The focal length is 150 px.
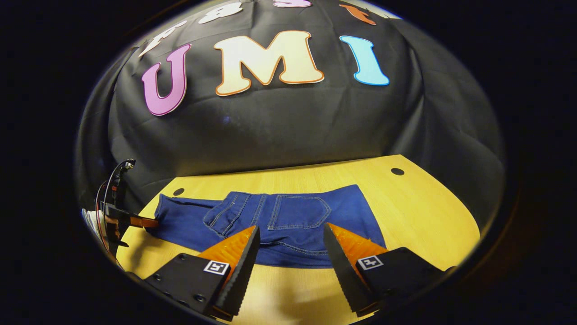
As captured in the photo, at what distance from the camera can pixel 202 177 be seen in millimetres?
575

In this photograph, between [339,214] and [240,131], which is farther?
[240,131]

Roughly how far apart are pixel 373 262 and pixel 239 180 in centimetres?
52.7

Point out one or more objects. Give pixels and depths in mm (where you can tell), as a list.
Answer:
- table [419,212]
- jeans [288,221]: 297 mm

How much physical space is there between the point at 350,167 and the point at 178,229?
614 millimetres

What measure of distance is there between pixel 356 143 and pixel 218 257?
0.56 meters

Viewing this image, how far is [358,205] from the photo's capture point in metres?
0.30

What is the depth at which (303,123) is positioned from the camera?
45.8 cm

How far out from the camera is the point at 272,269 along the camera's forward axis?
19.5cm

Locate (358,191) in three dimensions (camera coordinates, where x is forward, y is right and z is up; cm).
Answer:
(33.8, 17.9, -7.4)

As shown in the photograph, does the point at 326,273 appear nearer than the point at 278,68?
Yes

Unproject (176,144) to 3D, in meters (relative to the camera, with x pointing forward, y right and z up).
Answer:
(0.441, -0.448, 0.096)

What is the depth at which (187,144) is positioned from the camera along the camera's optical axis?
449 millimetres

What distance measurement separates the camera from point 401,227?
0.23m

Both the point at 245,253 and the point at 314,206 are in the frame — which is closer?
the point at 245,253

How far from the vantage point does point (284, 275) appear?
0.598 ft

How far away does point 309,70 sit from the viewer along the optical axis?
36.1 centimetres

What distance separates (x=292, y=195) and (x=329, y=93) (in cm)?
38.0
